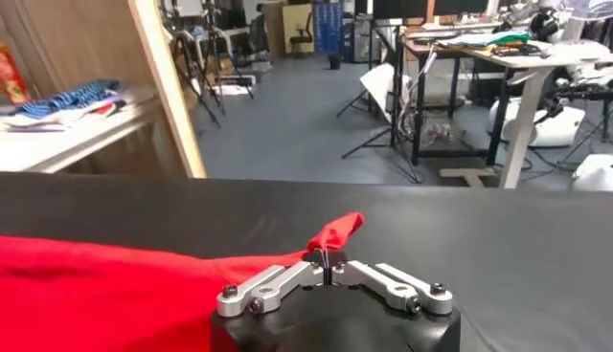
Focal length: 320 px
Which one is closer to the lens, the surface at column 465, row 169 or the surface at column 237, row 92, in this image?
The surface at column 465, row 169
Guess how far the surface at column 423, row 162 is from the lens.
7.1 feet
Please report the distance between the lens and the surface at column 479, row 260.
1.0 feet
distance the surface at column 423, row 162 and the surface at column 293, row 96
7.7 feet
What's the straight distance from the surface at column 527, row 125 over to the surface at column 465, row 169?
2.4 feet
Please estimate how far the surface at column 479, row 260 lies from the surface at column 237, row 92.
14.7 feet
